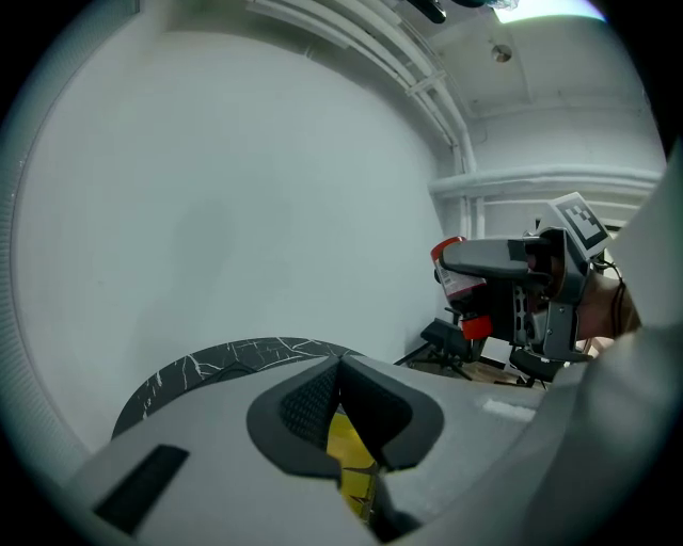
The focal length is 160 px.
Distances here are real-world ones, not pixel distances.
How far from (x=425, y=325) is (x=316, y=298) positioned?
162.2 centimetres

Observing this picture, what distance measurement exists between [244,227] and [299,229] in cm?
27.3

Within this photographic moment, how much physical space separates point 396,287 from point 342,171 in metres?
1.025

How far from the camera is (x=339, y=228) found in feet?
3.202

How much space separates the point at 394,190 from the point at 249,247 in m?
1.233

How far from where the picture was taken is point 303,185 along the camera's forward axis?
0.809 meters

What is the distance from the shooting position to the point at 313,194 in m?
0.849

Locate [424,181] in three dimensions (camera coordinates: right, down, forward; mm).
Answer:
(969, -1082, 1620)

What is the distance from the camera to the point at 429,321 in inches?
76.01

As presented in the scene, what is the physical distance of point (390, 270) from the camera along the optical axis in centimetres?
130.5

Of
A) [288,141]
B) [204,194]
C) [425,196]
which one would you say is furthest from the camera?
[425,196]

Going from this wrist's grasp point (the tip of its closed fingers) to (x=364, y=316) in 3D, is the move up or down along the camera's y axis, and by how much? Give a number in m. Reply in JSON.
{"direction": "down", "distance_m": 0.264}

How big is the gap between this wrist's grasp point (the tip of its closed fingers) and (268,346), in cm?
66.4

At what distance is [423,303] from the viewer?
174.2 centimetres

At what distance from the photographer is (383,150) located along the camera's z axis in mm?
1175

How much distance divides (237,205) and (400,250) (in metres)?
1.255

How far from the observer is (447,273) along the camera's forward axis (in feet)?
0.437

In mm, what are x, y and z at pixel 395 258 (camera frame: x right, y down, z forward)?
(460, -129, 1336)

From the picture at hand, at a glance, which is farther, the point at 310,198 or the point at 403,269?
the point at 403,269

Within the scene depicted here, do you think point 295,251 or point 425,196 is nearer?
point 295,251

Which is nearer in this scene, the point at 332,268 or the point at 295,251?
the point at 295,251

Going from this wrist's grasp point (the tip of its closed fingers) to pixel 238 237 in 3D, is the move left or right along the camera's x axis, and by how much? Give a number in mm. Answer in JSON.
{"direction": "left", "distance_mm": 473}

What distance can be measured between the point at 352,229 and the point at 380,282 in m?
0.472

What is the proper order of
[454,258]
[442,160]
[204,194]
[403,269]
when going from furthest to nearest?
[442,160] → [403,269] → [204,194] → [454,258]

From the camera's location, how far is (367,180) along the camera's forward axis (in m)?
1.086

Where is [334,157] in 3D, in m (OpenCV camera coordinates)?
(-0.045, -0.752, 0.904)

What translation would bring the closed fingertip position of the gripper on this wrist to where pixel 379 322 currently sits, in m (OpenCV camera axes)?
(0.304, 0.353, 1.172)
